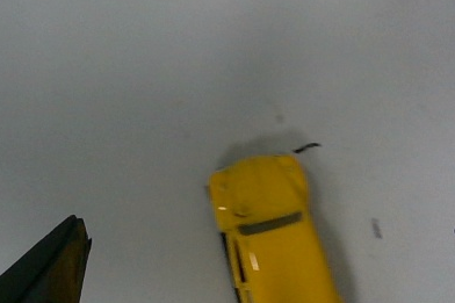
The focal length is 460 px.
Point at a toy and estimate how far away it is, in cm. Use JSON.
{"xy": [276, 267], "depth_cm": 19.2}
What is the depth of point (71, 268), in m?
0.091
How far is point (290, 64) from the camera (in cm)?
26.7
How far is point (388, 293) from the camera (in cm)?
22.1
